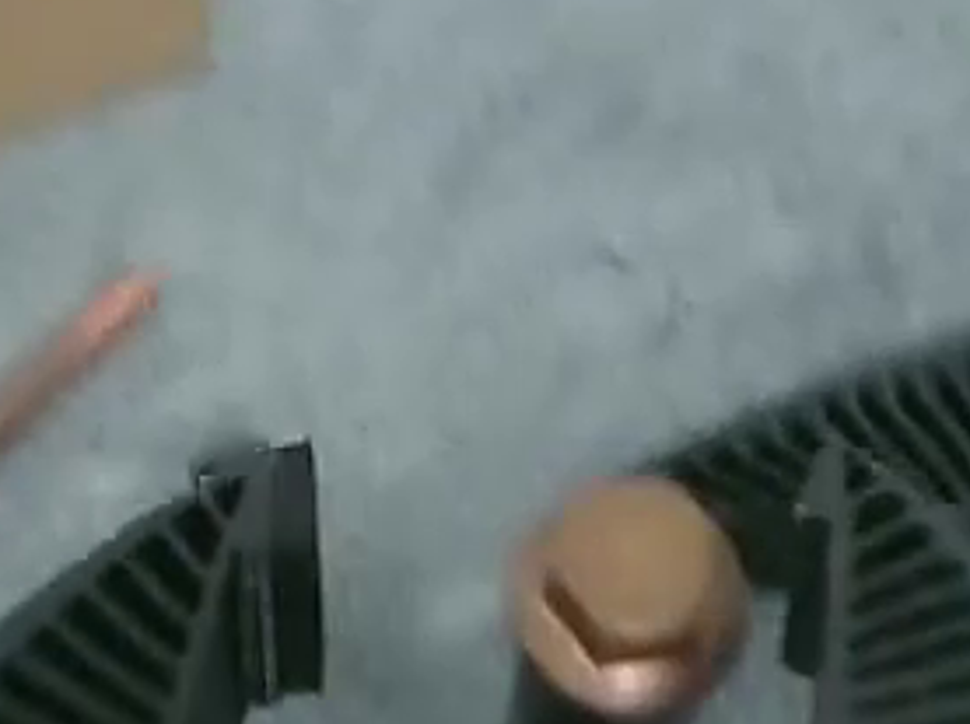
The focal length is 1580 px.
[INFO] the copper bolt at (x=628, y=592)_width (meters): 0.02
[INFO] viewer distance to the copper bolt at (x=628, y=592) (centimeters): 14
